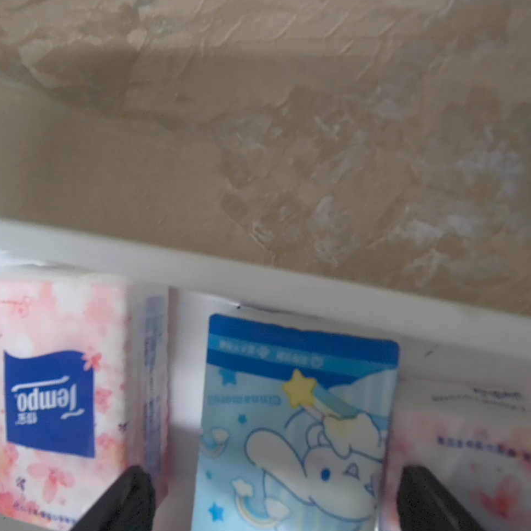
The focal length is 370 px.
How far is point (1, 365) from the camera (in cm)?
11.6
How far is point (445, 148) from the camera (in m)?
0.11
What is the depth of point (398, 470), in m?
0.10
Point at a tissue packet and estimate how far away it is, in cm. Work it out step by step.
Location: (298, 388)
Opposite edges: (200, 451), (382, 473)
Span in pixels = √((382 − 200)² + (473 − 451)²) = 183 px
Physical span ≈ 5.0 cm
Depth = focal length × physical span ÷ span in pixels = 370 × 5.0 ÷ 183 = 10.1 cm
